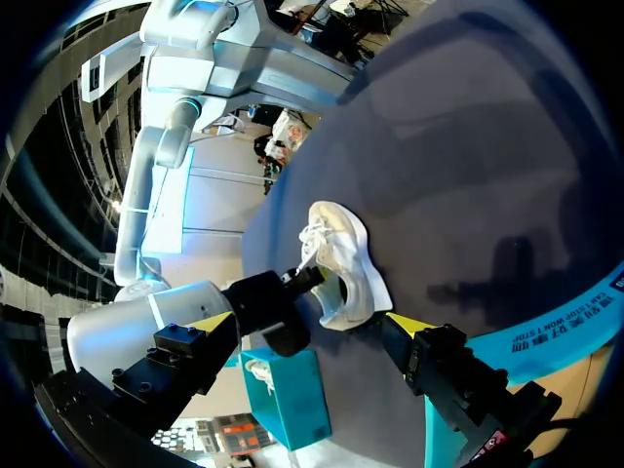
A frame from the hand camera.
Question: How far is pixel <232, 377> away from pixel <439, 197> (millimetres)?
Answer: 2687 mm

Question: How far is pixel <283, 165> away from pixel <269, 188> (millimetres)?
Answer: 405 mm

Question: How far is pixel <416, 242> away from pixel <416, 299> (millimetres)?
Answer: 93 mm

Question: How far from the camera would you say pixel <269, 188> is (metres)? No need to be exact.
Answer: 2.84 m

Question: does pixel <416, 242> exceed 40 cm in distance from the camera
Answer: no

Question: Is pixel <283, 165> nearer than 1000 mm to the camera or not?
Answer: no

